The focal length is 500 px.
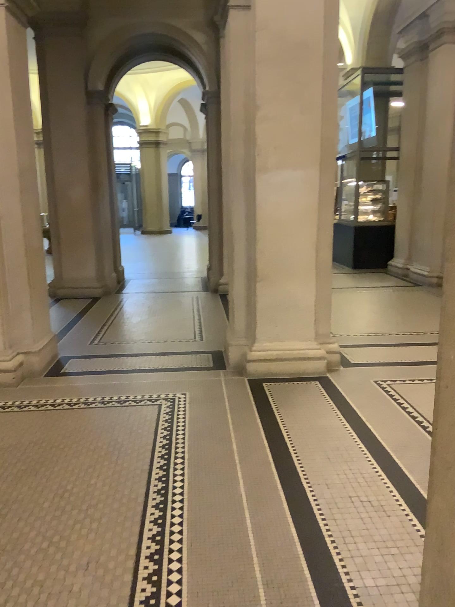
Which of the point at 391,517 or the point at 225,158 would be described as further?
the point at 225,158

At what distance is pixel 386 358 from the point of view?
185 inches

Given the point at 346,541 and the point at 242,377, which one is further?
the point at 242,377

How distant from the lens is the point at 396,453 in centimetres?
303

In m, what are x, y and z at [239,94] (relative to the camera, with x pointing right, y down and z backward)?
(0.10, -1.72, -4.15)

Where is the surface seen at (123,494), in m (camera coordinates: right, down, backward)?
(-0.54, 0.99, -2.64)

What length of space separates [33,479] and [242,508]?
1.17 metres

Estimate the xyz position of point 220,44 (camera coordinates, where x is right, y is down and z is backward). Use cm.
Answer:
(-6, -218, -423)

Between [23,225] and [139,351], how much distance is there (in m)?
1.56

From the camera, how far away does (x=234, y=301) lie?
4.68 meters

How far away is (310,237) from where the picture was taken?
4.25 metres

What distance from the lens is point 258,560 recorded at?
2145mm

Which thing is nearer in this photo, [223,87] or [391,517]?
[391,517]

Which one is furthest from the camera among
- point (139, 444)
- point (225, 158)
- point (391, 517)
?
point (225, 158)

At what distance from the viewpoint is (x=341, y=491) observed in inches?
104

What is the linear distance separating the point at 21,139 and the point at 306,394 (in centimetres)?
315

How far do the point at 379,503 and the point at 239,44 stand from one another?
3.52 m

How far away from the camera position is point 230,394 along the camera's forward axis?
397 cm

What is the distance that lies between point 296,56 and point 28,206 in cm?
256

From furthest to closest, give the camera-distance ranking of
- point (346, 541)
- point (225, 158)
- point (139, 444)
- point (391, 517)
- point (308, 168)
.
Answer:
point (225, 158) > point (308, 168) > point (139, 444) > point (391, 517) > point (346, 541)

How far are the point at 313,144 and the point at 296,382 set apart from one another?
1960 millimetres

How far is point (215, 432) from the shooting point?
131 inches

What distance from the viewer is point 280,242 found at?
4.25m
